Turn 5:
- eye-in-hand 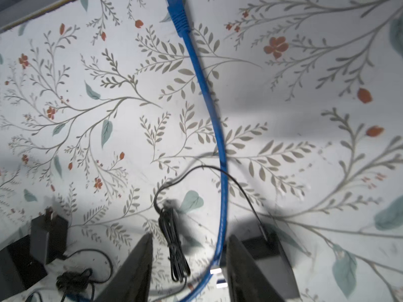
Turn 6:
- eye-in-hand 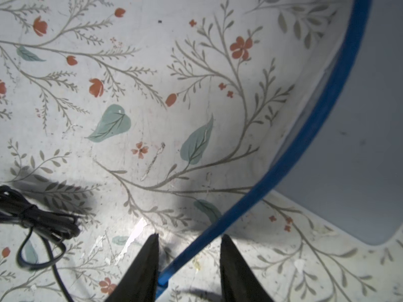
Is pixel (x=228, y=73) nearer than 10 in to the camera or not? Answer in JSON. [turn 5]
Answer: {"answer": true}
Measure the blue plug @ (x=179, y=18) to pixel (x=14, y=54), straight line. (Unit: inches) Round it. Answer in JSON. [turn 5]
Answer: {"answer_in": 10}
